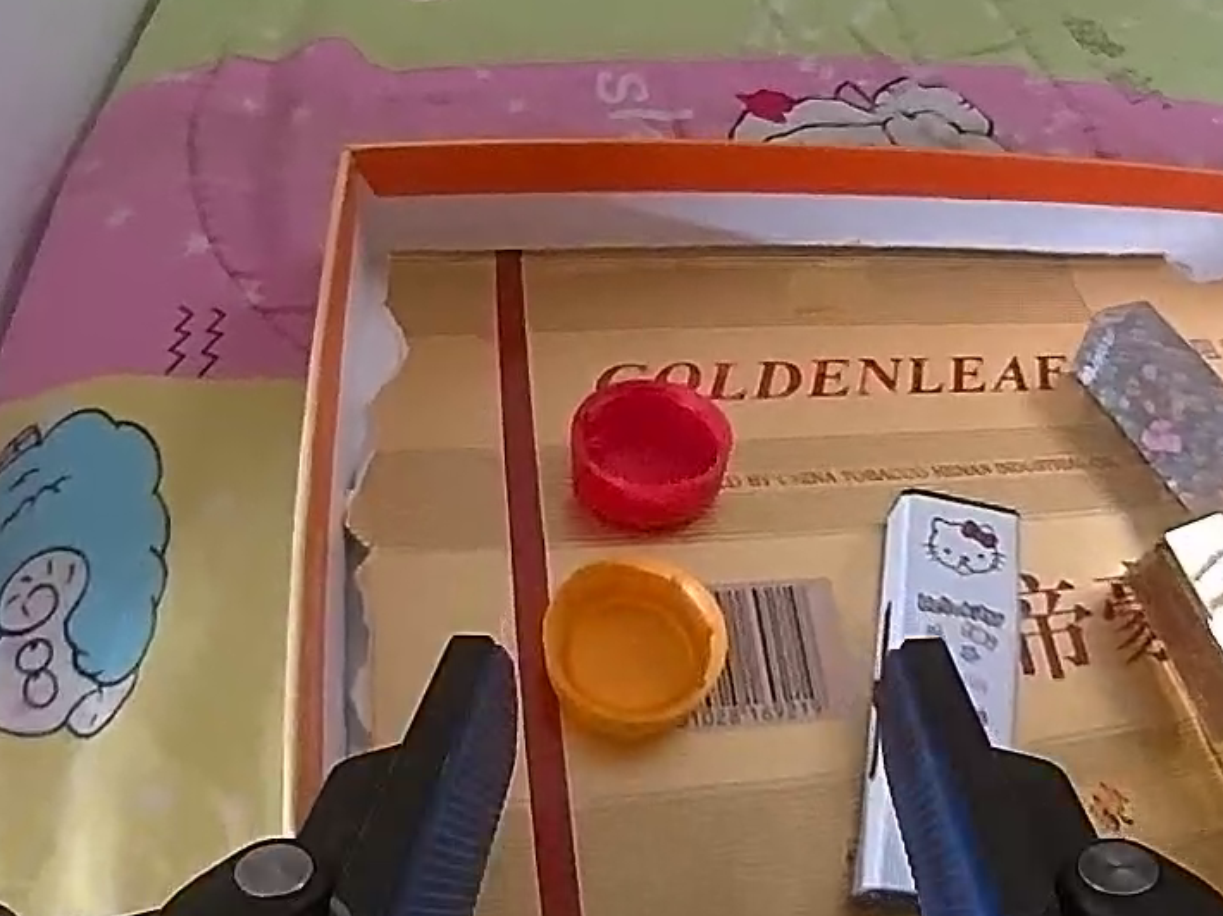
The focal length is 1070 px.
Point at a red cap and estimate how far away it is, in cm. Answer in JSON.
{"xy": [653, 441], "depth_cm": 20.8}
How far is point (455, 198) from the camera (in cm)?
23.5
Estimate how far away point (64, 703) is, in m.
0.163
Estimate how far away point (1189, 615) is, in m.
0.190
